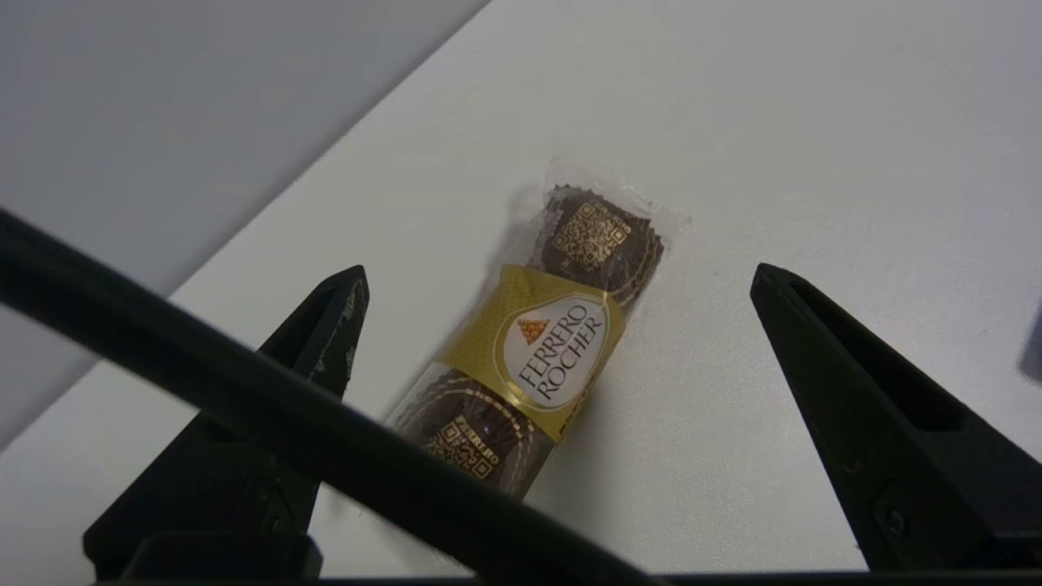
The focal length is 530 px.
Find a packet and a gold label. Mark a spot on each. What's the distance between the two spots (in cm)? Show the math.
Packet: at (486, 409), depth ≈ 14.1 cm
Gold label: at (533, 347), depth ≈ 14.6 cm
Gap across the image ≈ 2.1 cm
Depth gap = 14.6 − 14.1 = 0.5 cm
Total distance = √(gap across the image² + depth gap²) = √(2.1² + 0.5²) = 2.2 cm
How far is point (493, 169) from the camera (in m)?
0.215
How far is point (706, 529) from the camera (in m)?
0.161
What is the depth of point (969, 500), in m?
0.063
